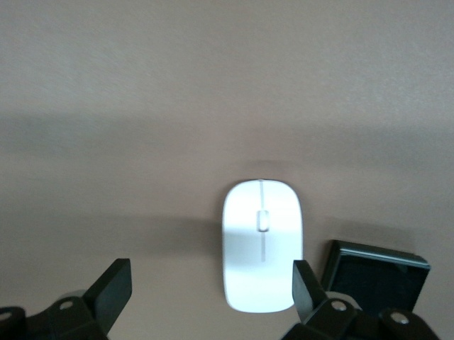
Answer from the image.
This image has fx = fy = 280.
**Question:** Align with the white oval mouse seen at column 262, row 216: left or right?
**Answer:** Right for the white oval mouse.

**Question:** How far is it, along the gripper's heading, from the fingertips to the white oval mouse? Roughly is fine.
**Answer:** Approximately 3 centimeters.

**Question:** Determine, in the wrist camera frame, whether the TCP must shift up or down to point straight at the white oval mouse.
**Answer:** Needs to go up.

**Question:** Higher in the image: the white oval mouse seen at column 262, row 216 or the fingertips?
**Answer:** In the image, the white oval mouse seen at column 262, row 216 appears higher than the fingertips.

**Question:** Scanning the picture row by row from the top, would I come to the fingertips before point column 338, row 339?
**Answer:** Yes.

